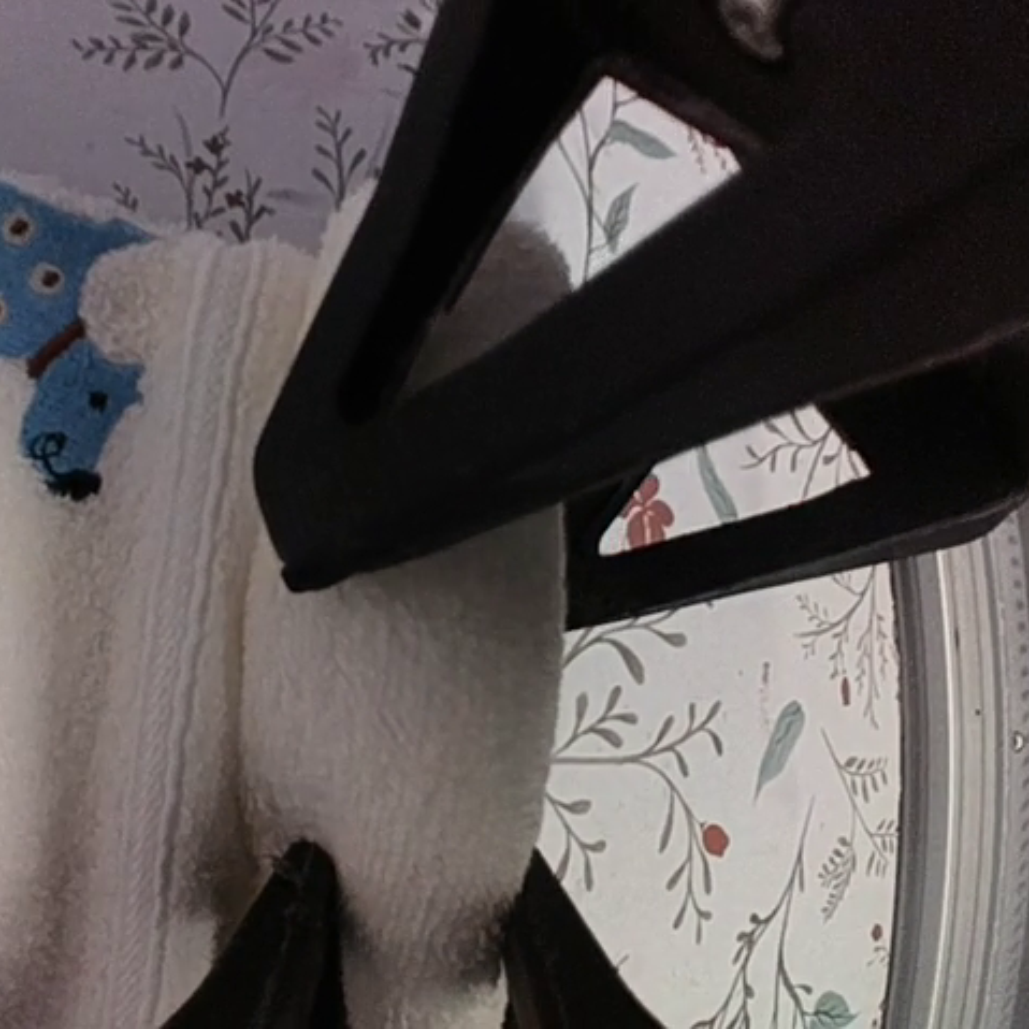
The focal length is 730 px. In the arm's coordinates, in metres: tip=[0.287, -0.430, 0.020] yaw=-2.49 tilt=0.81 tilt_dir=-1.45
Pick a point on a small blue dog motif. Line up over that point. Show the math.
Small blue dog motif: at (13, 310)
Spot straight below the gripper: (413, 873)
Error right in the image ~ -0.060 m
Error up in the image ~ 0.077 m
Image right, in the arm's axes = (cos(yaw), sin(yaw)) = (cos(-2.49), sin(-2.49)) = (-0.795, -0.606)
Image up, in the arm's axes = (-sin(yaw), cos(yaw)) = (0.606, -0.795)
Move = error right * image right + error up * image up = -0.060 * (-0.795, -0.606) + 0.077 * (0.606, -0.795) = (0.094, -0.025) m
Target = tip + move = (0.287, -0.430) + (0.094, -0.025) = (0.381, -0.455) m
Length of the move = sqrt(0.094**2 + (-0.025)**2) = 0.097 m
Lined up before moving (within 0.02 m)? 0.097 >= 0.02, so no
